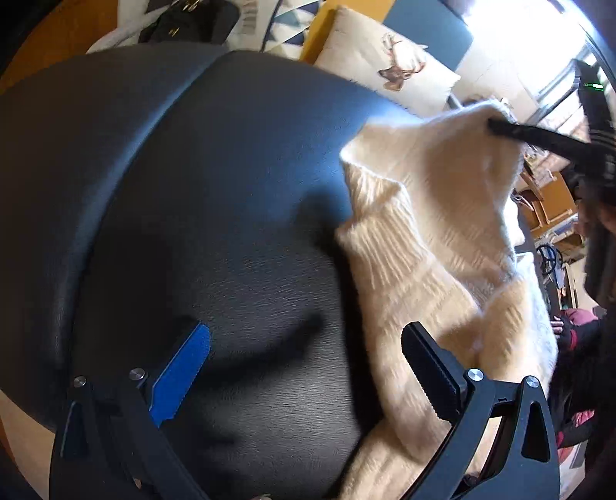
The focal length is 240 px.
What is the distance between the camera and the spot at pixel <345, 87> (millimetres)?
313 millimetres.

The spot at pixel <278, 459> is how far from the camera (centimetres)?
12.5 centimetres.

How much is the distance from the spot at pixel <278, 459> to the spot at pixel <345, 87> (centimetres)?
47.3 centimetres.

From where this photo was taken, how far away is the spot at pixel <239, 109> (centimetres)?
22.5 centimetres.

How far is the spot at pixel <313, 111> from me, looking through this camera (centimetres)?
26.0 centimetres.

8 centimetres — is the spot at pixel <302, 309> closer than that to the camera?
No.

